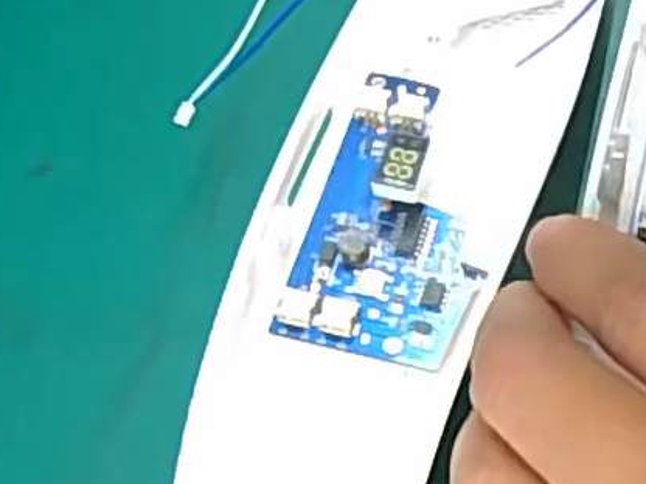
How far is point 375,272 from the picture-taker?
7.56 inches

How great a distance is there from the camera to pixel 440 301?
187 millimetres

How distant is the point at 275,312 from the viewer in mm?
188

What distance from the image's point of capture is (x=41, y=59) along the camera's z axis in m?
0.286

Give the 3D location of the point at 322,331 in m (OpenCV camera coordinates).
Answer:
(0.001, 0.016, 0.187)

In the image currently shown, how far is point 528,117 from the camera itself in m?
0.201

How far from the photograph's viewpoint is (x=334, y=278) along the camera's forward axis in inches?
7.58

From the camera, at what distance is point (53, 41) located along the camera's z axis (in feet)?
0.946

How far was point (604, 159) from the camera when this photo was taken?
19.1cm

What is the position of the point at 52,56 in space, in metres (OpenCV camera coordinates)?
(-0.068, -0.049, 0.286)

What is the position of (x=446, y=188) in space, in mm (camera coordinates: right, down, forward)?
(25, -11, 198)

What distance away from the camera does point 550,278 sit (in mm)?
165
